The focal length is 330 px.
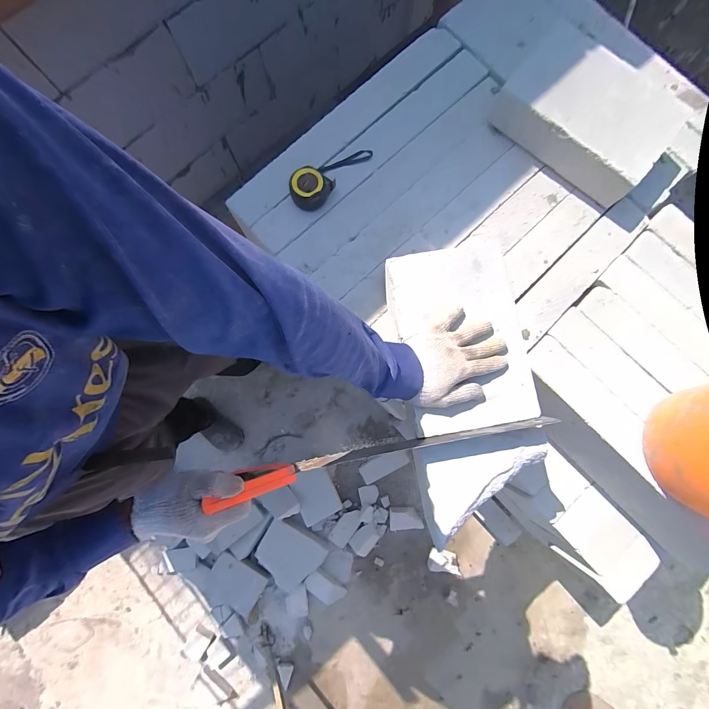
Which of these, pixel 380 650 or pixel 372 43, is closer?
pixel 380 650

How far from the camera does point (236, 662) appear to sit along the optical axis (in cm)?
118.5

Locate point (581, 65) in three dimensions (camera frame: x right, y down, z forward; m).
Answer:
(0.406, -0.518, 0.586)

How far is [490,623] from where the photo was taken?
1.203 m

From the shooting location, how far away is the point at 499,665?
3.863ft

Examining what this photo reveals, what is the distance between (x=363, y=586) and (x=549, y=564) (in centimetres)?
70.2

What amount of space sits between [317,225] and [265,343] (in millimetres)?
439

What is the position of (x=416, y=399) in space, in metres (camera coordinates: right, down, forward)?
(0.093, 0.068, 0.494)

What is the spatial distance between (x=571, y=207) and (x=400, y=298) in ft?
1.351

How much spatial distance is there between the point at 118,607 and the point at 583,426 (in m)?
1.624

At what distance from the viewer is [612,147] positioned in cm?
58.0

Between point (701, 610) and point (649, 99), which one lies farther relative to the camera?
point (701, 610)

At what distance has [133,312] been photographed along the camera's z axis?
18.3 centimetres

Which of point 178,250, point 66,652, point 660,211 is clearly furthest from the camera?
point 66,652

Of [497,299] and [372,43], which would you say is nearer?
[497,299]

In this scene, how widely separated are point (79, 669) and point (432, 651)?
1255 mm

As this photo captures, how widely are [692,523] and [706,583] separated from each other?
1043 millimetres

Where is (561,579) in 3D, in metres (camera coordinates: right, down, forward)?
(0.768, 0.837, 1.208)

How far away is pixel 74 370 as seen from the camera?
24.0 centimetres

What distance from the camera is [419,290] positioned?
54.3 centimetres

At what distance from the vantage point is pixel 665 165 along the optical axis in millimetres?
646

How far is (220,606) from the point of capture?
1.182 metres

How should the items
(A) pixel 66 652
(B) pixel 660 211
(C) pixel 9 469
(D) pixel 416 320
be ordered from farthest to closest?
(A) pixel 66 652 → (B) pixel 660 211 → (D) pixel 416 320 → (C) pixel 9 469
